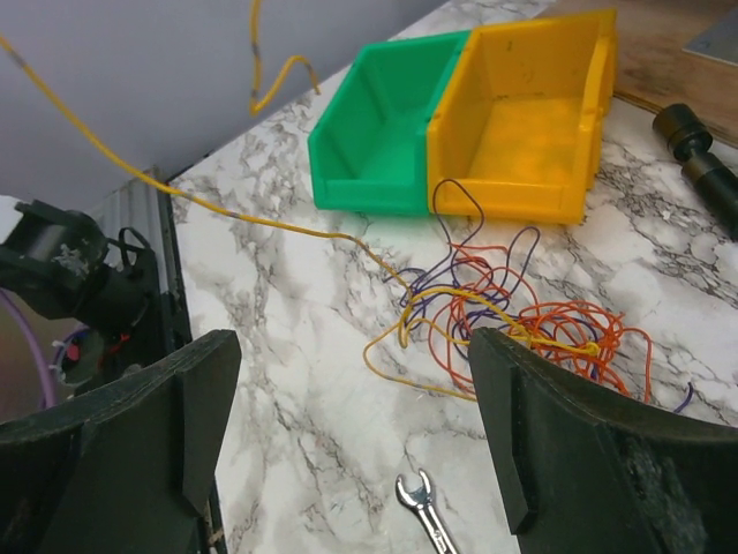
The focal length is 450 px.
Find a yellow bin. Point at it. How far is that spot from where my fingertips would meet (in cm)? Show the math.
Where the fingertips would meet: at (353, 339), depth ≈ 14.9 cm
Yellow bin: at (516, 124), depth ≈ 43.7 cm
Forward = object depth - fingertip depth = 43.7 - 14.9 = 28.8 cm
Right of the fingertips ≈ 14.6 cm
Down from the fingertips ≈ -17.0 cm
Distance = √(forward² + right² + down²) = √(28.8² + 14.6² + (-17.0)²) = 36.5 cm
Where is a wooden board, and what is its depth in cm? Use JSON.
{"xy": [660, 75], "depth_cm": 38.9}
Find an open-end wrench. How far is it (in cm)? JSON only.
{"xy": [419, 501], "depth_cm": 28.6}
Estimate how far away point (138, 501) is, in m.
0.083
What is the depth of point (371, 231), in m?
0.438
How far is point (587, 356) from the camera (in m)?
0.285
